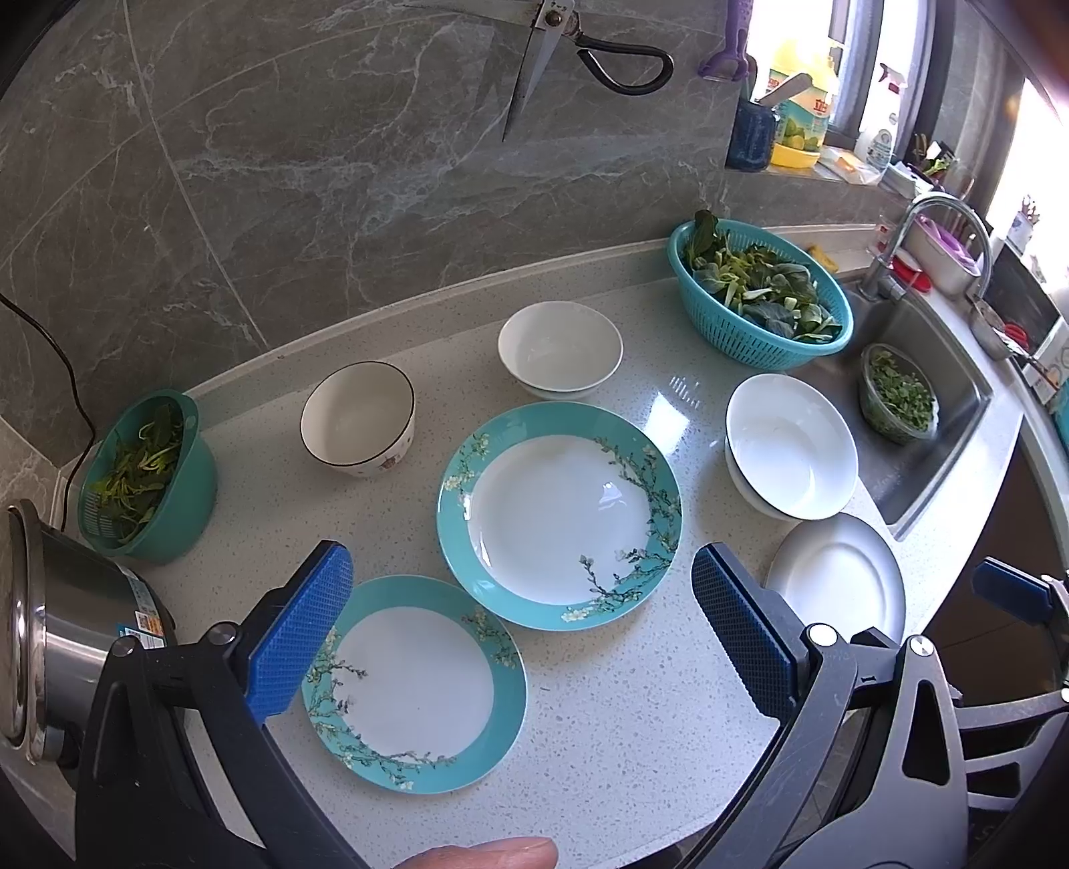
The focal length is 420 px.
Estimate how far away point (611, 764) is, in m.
0.252
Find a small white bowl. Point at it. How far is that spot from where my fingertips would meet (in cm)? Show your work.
Where the fingertips would meet: pixel (522, 540), depth ≈ 13.1 cm
Small white bowl: pixel (560, 347), depth ≈ 46.4 cm
Forward = object depth - fingertip depth = 46.4 - 13.1 = 33.3 cm
Right of the fingertips ≈ 4.3 cm
Down from the fingertips ≈ -13.1 cm
Distance = sqrt(forward^2 + right^2 + down^2) = sqrt(33.3^2 + 4.3^2 + (-13.1)^2) = 36.0 cm
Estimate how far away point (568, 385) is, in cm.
43.8
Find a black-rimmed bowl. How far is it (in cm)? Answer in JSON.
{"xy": [357, 417], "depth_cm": 43.4}
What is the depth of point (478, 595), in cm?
30.7
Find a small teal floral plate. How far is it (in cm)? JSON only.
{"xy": [415, 682], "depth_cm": 29.6}
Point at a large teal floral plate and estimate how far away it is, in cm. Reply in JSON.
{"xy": [562, 515], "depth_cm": 37.7}
